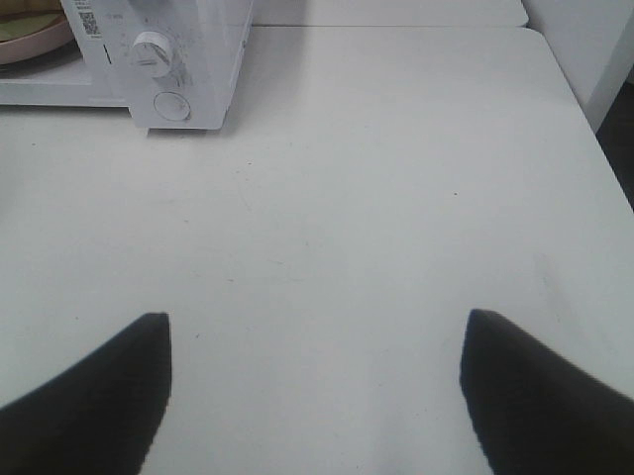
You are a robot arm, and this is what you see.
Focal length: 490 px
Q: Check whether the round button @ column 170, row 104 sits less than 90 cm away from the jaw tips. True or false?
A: true
